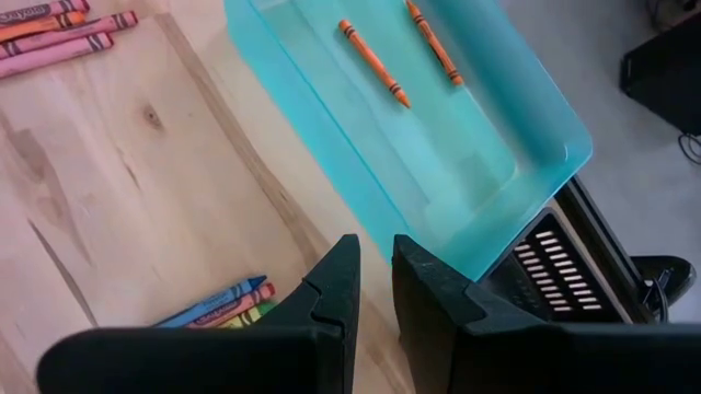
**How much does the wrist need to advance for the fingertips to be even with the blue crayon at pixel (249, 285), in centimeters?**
about 9.2 cm

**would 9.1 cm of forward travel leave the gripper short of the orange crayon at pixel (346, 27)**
yes

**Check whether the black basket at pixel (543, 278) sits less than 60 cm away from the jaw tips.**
yes

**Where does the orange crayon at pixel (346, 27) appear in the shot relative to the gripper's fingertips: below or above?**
above

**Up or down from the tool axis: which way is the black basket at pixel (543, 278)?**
down

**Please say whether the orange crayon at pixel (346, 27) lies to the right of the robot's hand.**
no

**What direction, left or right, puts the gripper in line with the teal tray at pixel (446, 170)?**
right

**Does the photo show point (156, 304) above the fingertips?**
no

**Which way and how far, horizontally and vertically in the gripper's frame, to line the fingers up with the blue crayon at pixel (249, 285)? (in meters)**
left 0.073 m and down 0.076 m

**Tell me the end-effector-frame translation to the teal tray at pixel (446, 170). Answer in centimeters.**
right 7.3 cm, down 3.2 cm and forward 19.6 cm

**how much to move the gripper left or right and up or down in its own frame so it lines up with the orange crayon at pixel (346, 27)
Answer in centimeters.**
left 1.2 cm and up 8.1 cm

